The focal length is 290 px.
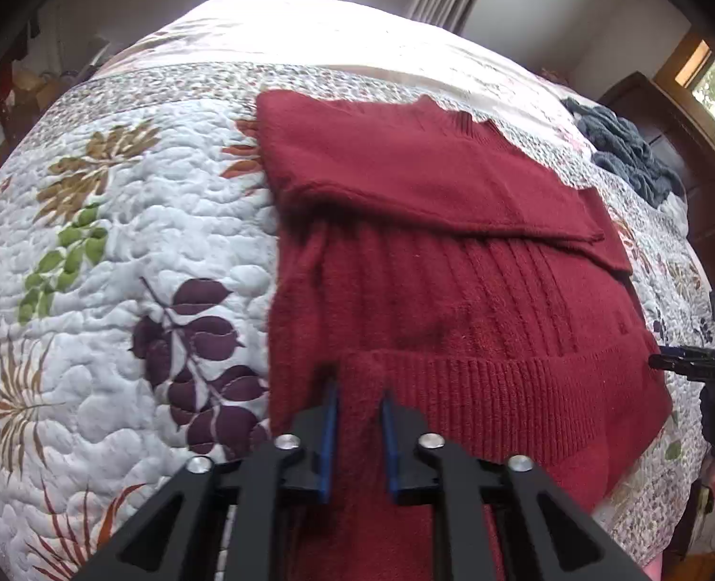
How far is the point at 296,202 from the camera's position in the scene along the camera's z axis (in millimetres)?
156

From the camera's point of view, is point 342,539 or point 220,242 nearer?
point 342,539

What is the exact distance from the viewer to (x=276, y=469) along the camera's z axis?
0.200 feet

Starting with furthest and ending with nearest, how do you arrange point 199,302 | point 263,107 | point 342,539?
1. point 263,107
2. point 199,302
3. point 342,539

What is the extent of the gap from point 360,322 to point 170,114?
0.854 ft

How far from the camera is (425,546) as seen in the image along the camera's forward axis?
90 millimetres

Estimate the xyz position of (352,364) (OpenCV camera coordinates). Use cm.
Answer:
(-0.2, 3.1, 11.9)

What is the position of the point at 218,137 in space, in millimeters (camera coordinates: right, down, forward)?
(-113, -127, 195)

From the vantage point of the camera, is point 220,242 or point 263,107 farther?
point 263,107

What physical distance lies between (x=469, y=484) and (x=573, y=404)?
16.2 centimetres

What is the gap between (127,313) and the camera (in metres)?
0.111

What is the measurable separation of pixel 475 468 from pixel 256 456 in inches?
2.28

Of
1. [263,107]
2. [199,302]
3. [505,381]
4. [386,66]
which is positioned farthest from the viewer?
[386,66]

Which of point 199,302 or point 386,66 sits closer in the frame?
point 199,302

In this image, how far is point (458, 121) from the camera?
0.331 metres

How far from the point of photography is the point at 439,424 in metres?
0.125

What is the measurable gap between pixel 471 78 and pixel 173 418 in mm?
820

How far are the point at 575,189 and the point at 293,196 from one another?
0.447 m

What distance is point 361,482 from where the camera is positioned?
0.323 ft

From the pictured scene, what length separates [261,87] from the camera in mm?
267

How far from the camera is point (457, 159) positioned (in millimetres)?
252

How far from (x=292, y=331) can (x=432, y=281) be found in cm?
9.0

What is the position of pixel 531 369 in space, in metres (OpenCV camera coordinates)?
(0.108, 0.047, 0.152)
